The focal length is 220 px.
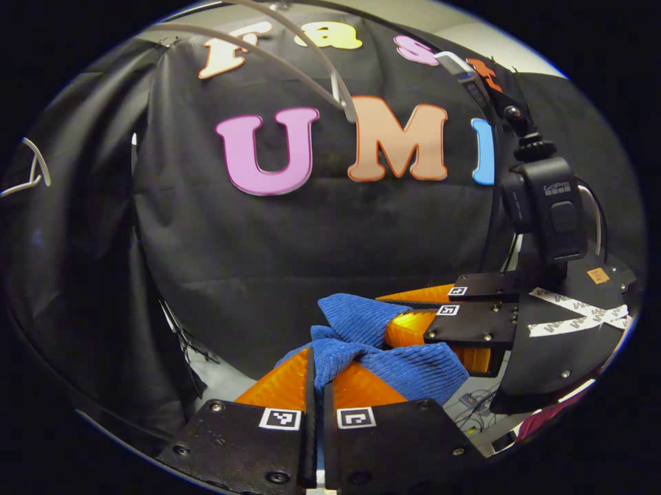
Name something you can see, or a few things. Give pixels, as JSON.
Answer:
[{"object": "blue cloth", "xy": [388, 361]}]

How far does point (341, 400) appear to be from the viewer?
0.246ft

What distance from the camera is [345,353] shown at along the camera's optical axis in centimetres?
10.8

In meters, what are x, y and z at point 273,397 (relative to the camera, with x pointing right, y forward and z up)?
(-0.024, 0.074, -0.075)

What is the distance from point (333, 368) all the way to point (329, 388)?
0.014 meters

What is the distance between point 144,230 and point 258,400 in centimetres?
62.4

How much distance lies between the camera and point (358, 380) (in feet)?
0.299

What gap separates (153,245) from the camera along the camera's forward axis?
451 mm

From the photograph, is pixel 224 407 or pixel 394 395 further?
pixel 394 395

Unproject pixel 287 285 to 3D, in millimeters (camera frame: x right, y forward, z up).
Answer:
(-113, 562, -114)

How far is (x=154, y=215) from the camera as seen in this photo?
44.2cm

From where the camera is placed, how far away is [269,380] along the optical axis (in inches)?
3.48

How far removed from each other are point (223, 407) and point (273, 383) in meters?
0.034

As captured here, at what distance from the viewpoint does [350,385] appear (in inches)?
3.44

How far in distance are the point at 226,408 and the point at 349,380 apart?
0.062 m

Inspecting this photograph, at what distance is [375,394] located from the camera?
0.078m
